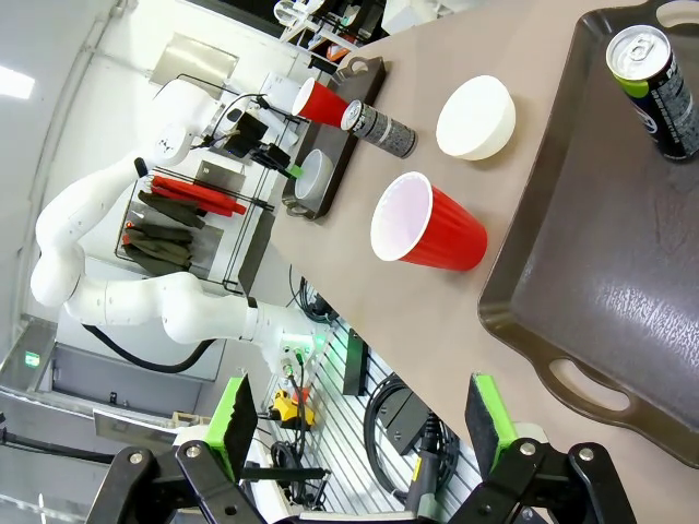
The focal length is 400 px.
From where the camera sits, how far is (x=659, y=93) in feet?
0.611

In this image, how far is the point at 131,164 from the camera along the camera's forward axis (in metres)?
0.722

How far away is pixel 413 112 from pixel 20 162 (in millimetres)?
3954

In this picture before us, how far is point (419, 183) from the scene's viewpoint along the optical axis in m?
0.409

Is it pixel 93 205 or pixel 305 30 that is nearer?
pixel 93 205

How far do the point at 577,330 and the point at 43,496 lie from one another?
146.84 inches

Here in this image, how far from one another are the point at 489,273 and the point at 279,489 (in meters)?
0.748

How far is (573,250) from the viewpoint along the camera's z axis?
332mm

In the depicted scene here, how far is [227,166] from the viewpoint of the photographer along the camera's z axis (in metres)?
3.854

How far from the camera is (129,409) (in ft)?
13.648

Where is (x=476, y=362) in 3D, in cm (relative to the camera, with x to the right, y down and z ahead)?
(13.4, 9.8, 39.9)

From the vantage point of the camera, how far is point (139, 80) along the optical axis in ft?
10.743

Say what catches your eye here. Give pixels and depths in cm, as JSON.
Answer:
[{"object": "can", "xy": [655, 92], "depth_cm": 18.7}]

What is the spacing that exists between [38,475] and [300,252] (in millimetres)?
3410

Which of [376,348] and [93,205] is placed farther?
[93,205]

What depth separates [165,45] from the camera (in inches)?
127.42

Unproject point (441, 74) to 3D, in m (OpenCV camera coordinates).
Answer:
(0.153, -0.326, 0.593)

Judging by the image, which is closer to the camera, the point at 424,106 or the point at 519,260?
the point at 519,260
